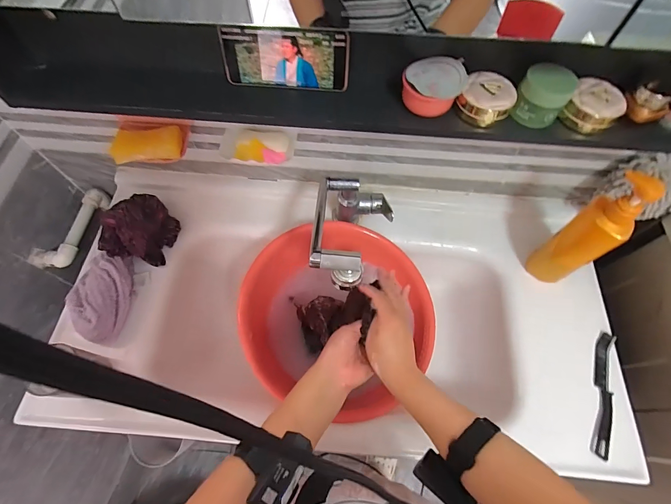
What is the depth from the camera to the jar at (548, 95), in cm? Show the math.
Edge pixels: (558, 64), (527, 127)
Real span across the line of sight ≈ 9.1 cm
Apparent span = √((558 − 527)² + (127 − 64)²) = 70 px
Focal length ≈ 340 px
Depth = focal length × real span ÷ apparent span = 340 × 9.1 ÷ 70 = 44.2 cm
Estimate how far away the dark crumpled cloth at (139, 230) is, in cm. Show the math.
Edge pixels: (101, 229), (181, 229)
Real span across the line of sight ≈ 16.0 cm
Apparent span = 181 − 101 = 80 px
Depth = focal length × real span ÷ apparent span = 340 × 16.0 ÷ 80 = 68.0 cm
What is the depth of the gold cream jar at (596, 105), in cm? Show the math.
Edge pixels: (609, 82), (580, 134)
Real span across the line of sight ≈ 7.9 cm
Apparent span = √((609 − 580)² + (134 − 82)²) = 60 px
Depth = focal length × real span ÷ apparent span = 340 × 7.9 ÷ 60 = 44.8 cm
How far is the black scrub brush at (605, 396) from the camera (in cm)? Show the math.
Edge pixels: (605, 331), (600, 458)
Real span across the line of sight ≈ 21.5 cm
Apparent span = √((605 − 600)² + (458 − 331)²) = 127 px
Depth = focal length × real span ÷ apparent span = 340 × 21.5 ÷ 127 = 57.6 cm
